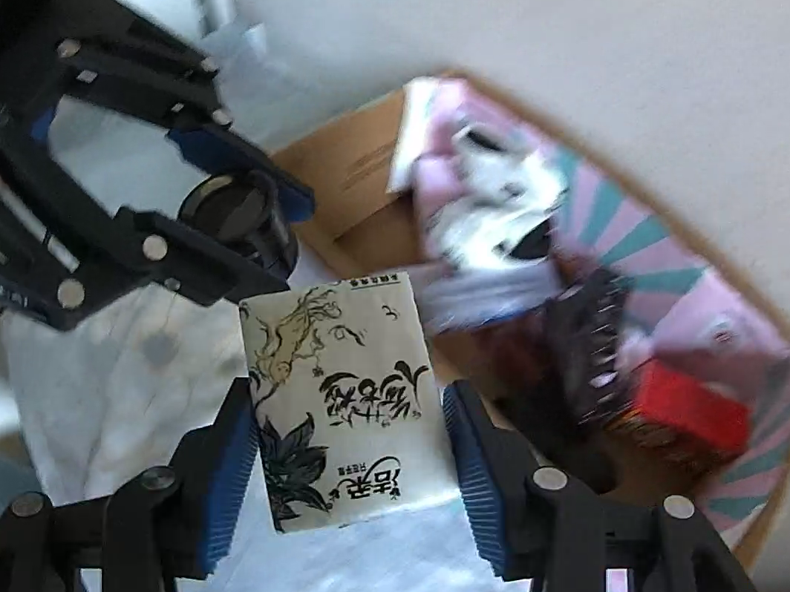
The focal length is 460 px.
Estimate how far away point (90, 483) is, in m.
0.26
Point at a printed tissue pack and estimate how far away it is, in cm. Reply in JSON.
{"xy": [342, 401], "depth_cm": 10.5}
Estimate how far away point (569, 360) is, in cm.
23.6
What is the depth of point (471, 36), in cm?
28.3
